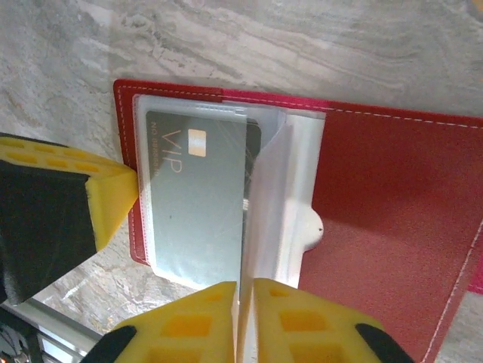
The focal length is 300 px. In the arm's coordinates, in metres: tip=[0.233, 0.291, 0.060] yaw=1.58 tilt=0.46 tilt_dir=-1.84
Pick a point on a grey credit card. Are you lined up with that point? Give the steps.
Grey credit card: pixel (196, 204)
Going straight down, the gripper lands at: (283, 238)
Gap right in the image: about -0.040 m
Gap up in the image: about 0.012 m
Image right, in the arm's axes = (cos(yaw), sin(yaw)) = (cos(1.58), sin(1.58)) = (-0.009, 1.000)
Image up, in the arm's axes = (-sin(yaw), cos(yaw)) = (-1.000, -0.009)
Move = gap right * image right + gap up * image up = -0.040 * (-0.009, 1.000) + 0.012 * (-1.000, -0.009) = (-0.012, -0.040) m
Target = tip + move = (0.233, 0.291) + (-0.012, -0.040) = (0.221, 0.251) m
Length of the move = sqrt((-0.012)^2 + (-0.040)^2) = 0.042 m
Lined up (within 0.02 m)? 0.042 >= 0.02, so no
